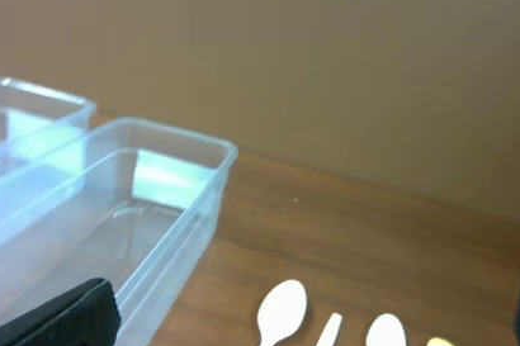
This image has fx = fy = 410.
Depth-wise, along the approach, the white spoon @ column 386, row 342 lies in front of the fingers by 17cm.
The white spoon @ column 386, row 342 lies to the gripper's right.
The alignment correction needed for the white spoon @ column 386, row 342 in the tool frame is 6cm right and 22cm down.
